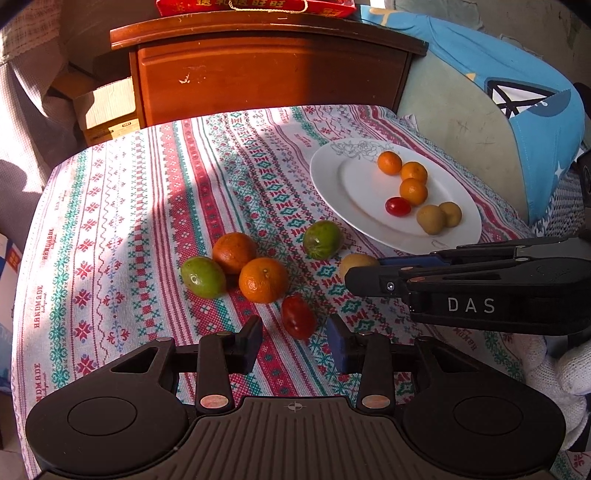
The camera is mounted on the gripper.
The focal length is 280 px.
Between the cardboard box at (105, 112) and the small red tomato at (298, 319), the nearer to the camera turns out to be the small red tomato.
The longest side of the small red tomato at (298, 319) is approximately 2.9cm.
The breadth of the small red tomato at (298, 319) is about 1.9cm.
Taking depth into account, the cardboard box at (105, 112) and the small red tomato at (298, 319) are 49.0cm apart.
